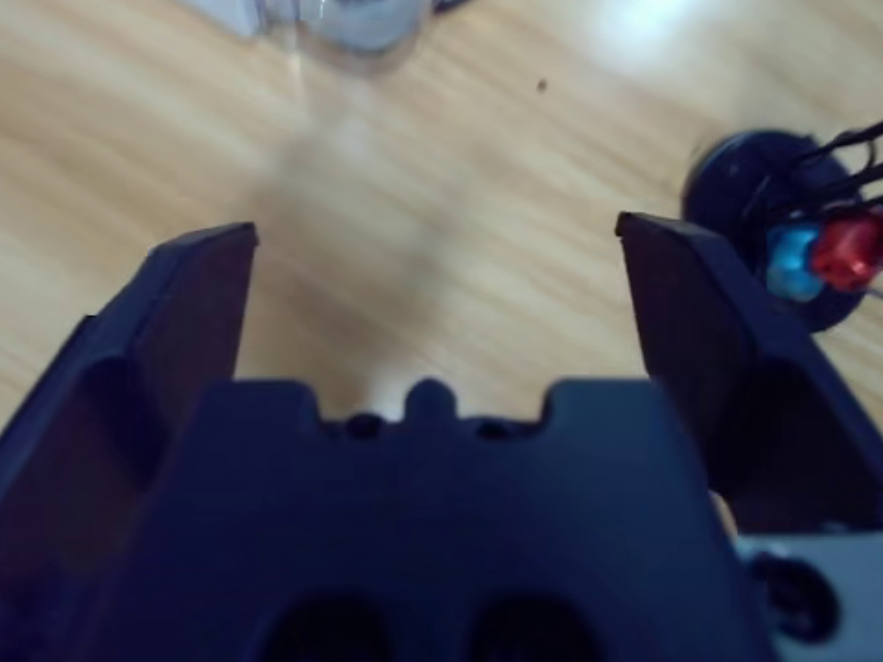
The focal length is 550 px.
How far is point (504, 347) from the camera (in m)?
0.26
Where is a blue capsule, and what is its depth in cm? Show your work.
Location: (791, 281)
Edge pixels: (794, 224), (794, 301)
Size in pixels = 301 - 224 = 77 px
Actual size: about 3.7 cm
Distance from the camera = focal length * actual size / size in pixels = 550 * 3.7 / 77 = 26.4 cm
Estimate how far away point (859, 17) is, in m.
0.33
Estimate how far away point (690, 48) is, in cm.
30.6
